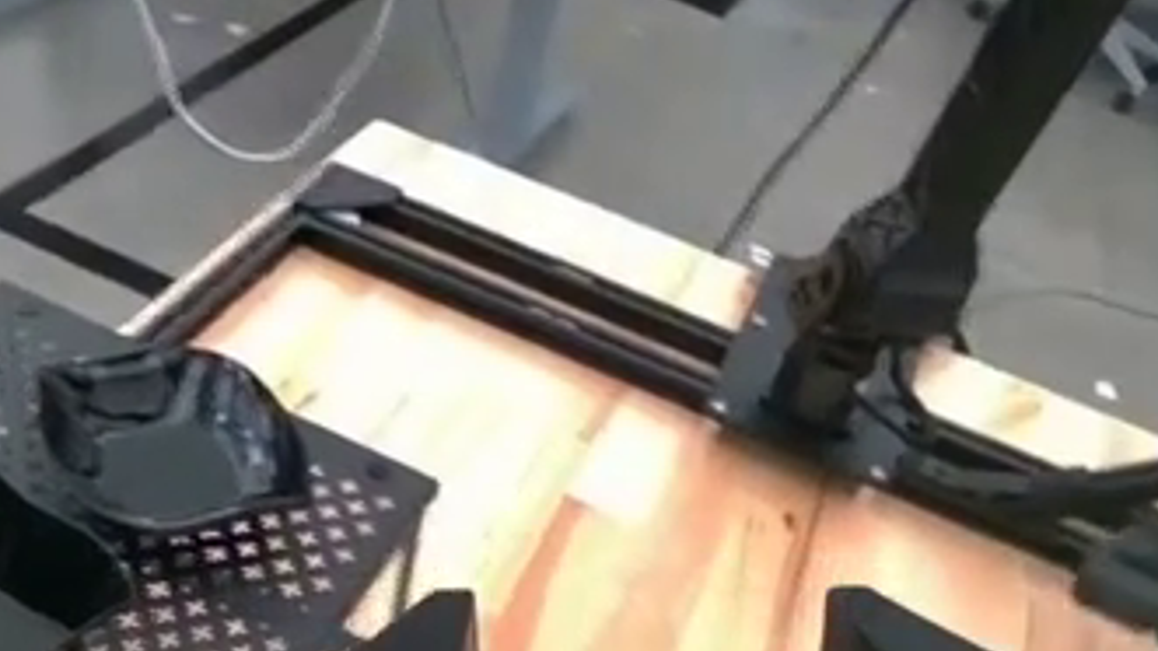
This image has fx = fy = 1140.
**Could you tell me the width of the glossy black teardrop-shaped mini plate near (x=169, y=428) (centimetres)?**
Approximately 9.0 cm.

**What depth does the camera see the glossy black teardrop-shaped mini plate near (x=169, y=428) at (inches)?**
Approximately 17.3 in.

